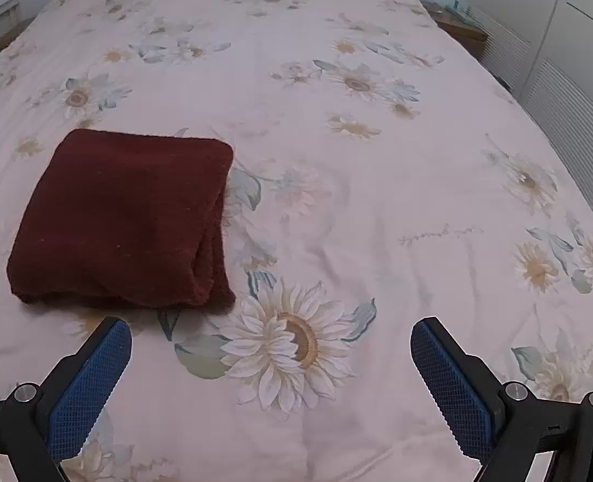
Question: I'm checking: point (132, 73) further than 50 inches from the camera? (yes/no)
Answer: No.

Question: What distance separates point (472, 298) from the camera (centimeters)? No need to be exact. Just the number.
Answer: 36

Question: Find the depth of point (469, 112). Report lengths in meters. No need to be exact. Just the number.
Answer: 0.59

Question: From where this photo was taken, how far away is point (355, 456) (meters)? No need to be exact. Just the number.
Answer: 0.26

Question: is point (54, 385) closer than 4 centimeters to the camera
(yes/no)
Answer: No.

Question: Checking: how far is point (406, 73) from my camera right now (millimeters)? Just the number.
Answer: 652

